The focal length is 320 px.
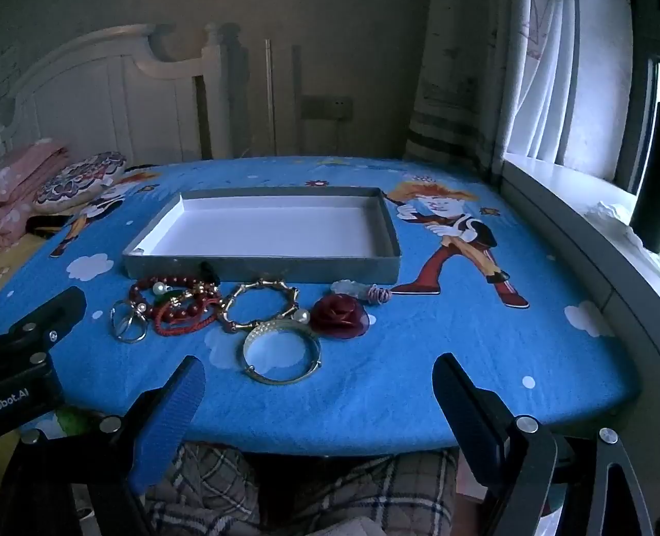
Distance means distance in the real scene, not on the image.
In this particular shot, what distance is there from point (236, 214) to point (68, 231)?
1.065 ft

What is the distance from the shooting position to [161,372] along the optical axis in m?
0.214

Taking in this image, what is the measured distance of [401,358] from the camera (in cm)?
23.5

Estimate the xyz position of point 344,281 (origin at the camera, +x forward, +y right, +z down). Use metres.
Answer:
(0.293, 0.014, 0.013)

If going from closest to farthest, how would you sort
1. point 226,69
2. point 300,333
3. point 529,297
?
point 300,333, point 529,297, point 226,69

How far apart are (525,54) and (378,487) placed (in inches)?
27.47

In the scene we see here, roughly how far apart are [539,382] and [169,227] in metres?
0.462

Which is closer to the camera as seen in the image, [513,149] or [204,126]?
[513,149]

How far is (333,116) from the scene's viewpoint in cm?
101.8

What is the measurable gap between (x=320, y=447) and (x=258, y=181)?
46.4 centimetres

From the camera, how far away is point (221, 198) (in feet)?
1.413

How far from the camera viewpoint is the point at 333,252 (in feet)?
1.150

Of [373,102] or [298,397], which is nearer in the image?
[298,397]

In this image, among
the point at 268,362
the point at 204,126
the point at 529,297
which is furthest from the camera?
the point at 204,126

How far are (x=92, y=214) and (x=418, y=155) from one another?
78.8 centimetres

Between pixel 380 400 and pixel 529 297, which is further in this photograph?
pixel 529 297

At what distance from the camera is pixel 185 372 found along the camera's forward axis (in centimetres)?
9.1

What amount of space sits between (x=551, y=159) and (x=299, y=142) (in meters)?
0.824

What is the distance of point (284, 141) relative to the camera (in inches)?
42.21

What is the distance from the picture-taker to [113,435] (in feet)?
0.194

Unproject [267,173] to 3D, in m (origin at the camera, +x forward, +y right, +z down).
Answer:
(0.575, -0.117, -0.179)

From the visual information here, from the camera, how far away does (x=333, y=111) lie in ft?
3.306

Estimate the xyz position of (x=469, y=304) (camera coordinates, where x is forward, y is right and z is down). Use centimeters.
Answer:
(28.7, 13.6, 3.4)
